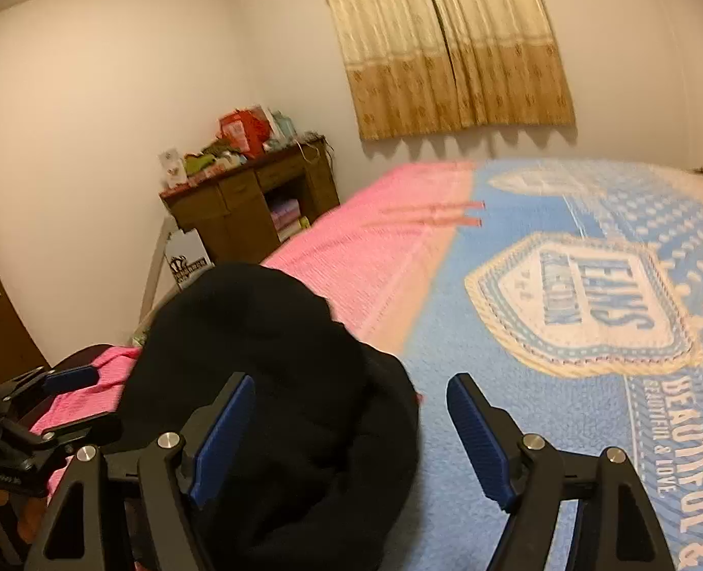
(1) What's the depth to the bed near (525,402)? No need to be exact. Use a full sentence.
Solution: The photo places the bed near (525,402) at a depth of 25 cm.
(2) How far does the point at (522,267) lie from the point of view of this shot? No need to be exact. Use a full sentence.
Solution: The camera is separated from the point at (522,267) by 45 cm.
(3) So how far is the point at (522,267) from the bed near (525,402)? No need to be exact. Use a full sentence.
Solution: Between the point at (522,267) and the bed near (525,402), the distance is 27 cm.
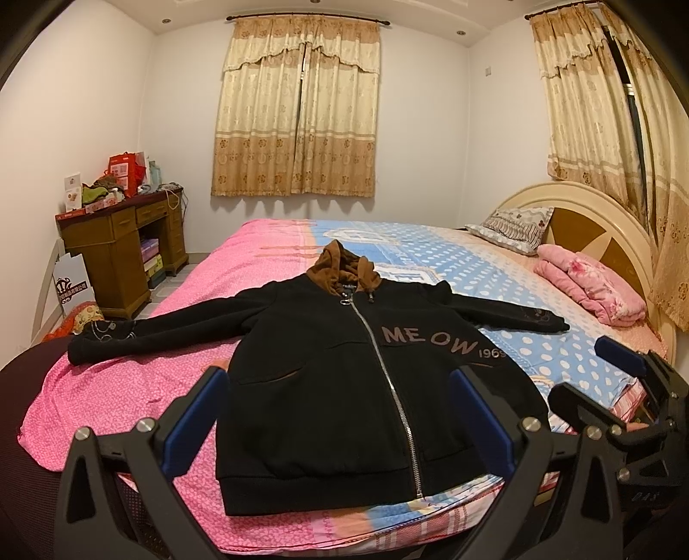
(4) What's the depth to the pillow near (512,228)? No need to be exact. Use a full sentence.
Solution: The photo places the pillow near (512,228) at a depth of 138 cm.
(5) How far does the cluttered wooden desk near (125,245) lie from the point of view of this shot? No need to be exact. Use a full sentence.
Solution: The camera is separated from the cluttered wooden desk near (125,245) by 123 cm.
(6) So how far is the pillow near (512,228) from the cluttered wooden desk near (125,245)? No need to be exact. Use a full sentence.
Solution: Between the pillow near (512,228) and the cluttered wooden desk near (125,245), the distance is 244 cm.
